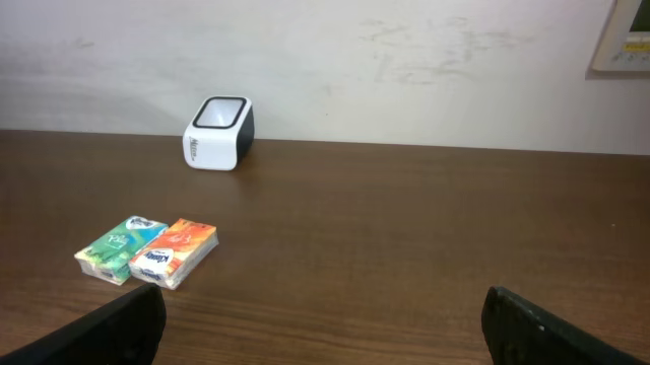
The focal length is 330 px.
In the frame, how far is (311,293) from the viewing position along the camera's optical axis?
0.310 meters

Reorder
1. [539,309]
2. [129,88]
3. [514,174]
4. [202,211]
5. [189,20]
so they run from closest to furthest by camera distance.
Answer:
1. [539,309]
2. [202,211]
3. [514,174]
4. [189,20]
5. [129,88]

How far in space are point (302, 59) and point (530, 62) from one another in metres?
0.374

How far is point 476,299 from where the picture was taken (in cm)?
30.1

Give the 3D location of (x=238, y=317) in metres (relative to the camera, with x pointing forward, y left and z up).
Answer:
(0.287, 0.073, -0.120)

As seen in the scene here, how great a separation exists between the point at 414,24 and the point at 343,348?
0.481 m

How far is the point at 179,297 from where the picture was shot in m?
0.308

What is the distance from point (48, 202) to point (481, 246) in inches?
22.47

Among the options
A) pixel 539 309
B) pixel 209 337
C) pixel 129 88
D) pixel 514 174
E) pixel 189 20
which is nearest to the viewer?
pixel 539 309

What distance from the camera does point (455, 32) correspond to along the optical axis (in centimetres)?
52.0

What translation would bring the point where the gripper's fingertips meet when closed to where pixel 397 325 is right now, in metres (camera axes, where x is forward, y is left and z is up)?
(0.184, -0.064, -0.088)

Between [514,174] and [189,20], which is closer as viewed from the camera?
[514,174]

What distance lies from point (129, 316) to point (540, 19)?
2.062ft

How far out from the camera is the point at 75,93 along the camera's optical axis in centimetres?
65.7

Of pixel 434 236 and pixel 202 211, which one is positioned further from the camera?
pixel 202 211

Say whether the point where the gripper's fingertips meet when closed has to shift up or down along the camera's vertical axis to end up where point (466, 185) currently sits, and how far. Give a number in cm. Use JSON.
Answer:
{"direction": "up", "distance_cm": 2.9}

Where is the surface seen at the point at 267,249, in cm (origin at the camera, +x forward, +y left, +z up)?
(36.5, 6.0, -7.6)

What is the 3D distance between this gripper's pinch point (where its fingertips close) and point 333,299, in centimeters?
22.2

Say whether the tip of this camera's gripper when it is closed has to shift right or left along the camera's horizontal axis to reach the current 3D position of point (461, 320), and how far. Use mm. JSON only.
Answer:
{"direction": "right", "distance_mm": 120}

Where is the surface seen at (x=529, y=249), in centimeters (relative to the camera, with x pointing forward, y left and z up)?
(36.1, -22.9, -7.6)

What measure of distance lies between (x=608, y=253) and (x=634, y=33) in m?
0.358

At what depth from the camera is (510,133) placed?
587mm

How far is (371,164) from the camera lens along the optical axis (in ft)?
1.792

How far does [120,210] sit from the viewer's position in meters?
0.439

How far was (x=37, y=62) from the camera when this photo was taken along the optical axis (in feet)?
2.083

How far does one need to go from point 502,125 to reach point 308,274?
45.9 cm

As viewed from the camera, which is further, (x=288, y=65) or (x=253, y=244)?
(x=288, y=65)
